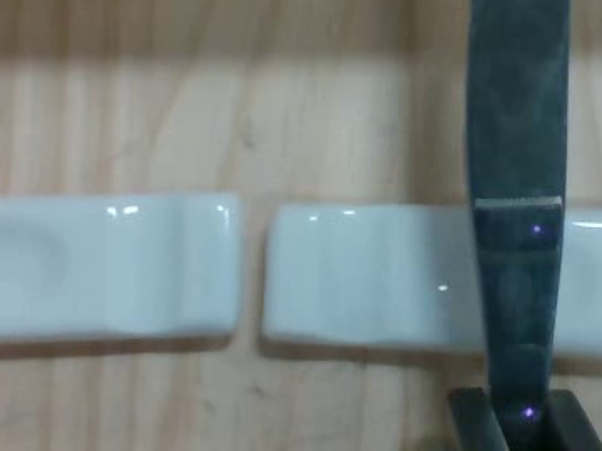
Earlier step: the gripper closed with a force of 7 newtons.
For this photo, is the spot at x=519, y=116 or the spot at pixel x=462, y=87 closer to the camera?

the spot at x=519, y=116

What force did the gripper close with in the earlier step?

It closed with a force of 7 newtons.

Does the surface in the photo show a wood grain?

Yes, it does.

delta depth the spot at pixel x=403, y=371 vs the spot at pixel x=540, y=336?

0.055 metres

Taking the spot at pixel x=507, y=311 as the reference, how far behind it is the spot at pixel x=92, y=289 in depth?

0.057 metres

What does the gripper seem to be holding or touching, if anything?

It seems to be holding a long, flat, dark, shiny strip between its black jaws.

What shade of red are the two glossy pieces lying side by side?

They're white, not red.

What depth would a depth sensor at the camera report for the spot at pixel x=19, y=111?

0.258 metres

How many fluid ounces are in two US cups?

There are 16 US fluid ounces in two US cups.

